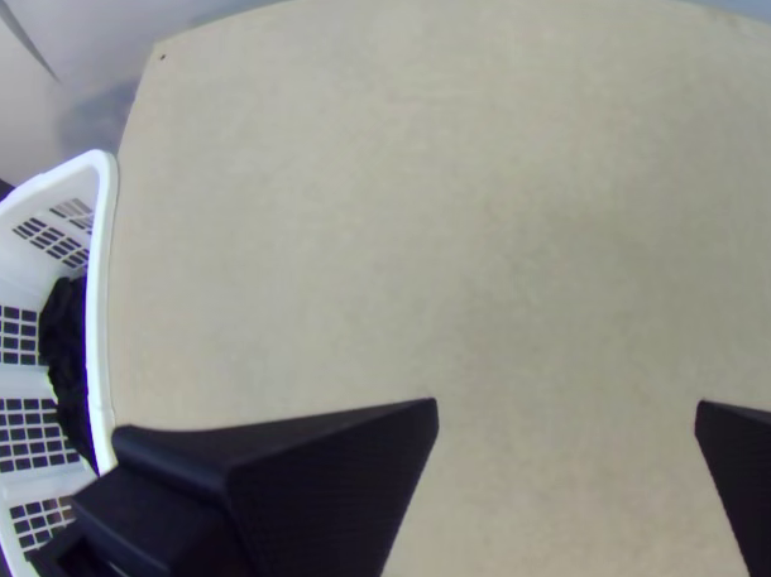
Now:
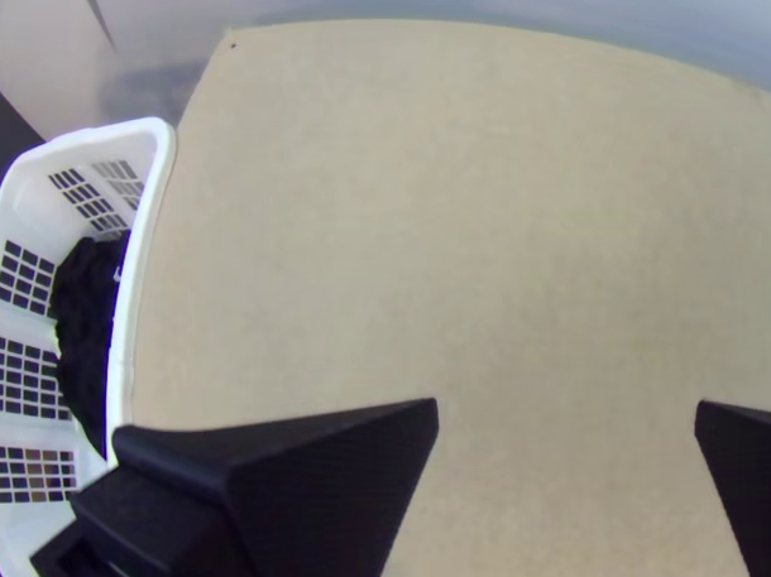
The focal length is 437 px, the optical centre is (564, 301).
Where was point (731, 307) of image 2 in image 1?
[723, 261]
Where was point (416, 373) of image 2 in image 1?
[384, 373]
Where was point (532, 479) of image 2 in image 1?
[520, 474]
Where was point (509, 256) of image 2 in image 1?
[468, 235]
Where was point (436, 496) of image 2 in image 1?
[422, 502]
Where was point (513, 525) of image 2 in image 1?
[506, 523]
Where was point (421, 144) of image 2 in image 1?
[360, 124]
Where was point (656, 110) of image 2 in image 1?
[621, 49]
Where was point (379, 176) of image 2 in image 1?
[319, 167]
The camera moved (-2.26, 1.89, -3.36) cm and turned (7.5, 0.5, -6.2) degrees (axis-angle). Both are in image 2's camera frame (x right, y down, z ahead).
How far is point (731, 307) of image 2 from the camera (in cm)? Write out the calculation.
Same point in image 1: (723, 261)
Lens distortion: too large to triangulate
Estimated depth ~ 35.7 cm
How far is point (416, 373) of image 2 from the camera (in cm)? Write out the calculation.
Same point in image 1: (384, 373)
Lens distortion: too large to triangulate
Estimated depth ~ 28.0 cm
